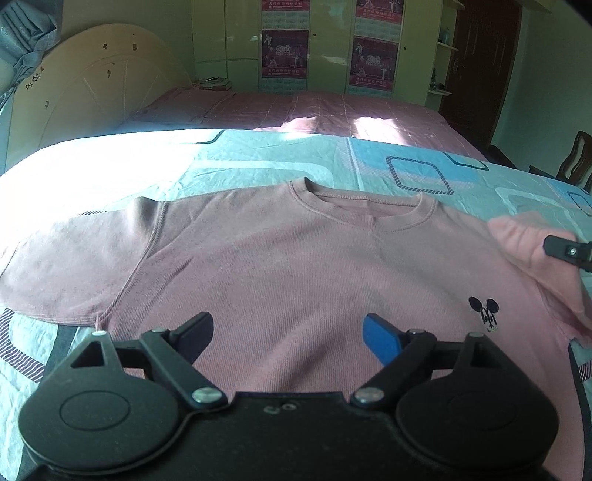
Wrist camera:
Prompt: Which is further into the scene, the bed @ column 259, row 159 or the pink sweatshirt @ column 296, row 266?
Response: The bed

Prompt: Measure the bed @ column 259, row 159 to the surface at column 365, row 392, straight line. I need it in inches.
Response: 15.9 in

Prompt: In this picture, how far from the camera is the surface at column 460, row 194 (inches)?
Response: 14.9 in

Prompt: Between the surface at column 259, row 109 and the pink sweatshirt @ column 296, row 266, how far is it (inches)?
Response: 57.0 in

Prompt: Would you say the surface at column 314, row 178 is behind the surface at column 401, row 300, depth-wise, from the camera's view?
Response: Yep

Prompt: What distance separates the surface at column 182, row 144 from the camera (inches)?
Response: 18.3 in

